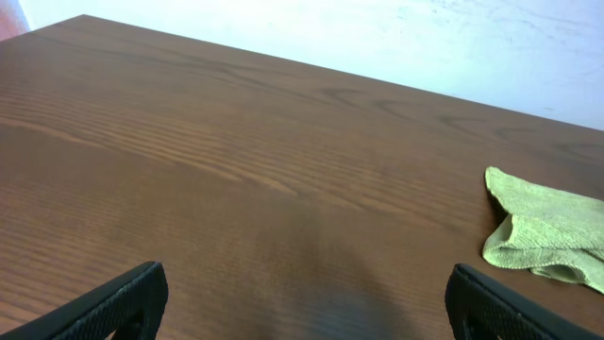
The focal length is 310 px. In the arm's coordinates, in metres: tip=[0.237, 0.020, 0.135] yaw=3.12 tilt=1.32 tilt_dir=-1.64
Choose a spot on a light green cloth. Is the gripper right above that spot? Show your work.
Light green cloth: at (545, 240)
Where the gripper would land: below the image
Offset right in the image ≈ 0.292 m
Offset up in the image ≈ 0.152 m
Image right, in the arm's axes = (cos(yaw), sin(yaw)) = (cos(3.12), sin(3.12)) = (-1.000, 0.022)
Image up, in the arm's axes = (-sin(yaw), cos(yaw)) = (-0.022, -1.000)
Move = offset right · image right + offset up · image up = 0.292 · (-1.000, 0.022) + 0.152 · (-0.022, -1.000) = (-0.295, -0.146) m
Goal = tip + move = (0.237, 0.020) + (-0.295, -0.146) = (-0.058, -0.126) m
Length of the move = √((-0.295)² + (-0.146)²) = 0.329 m
Lined up (within 0.02 m)? 0.329 ≥ 0.02, so no
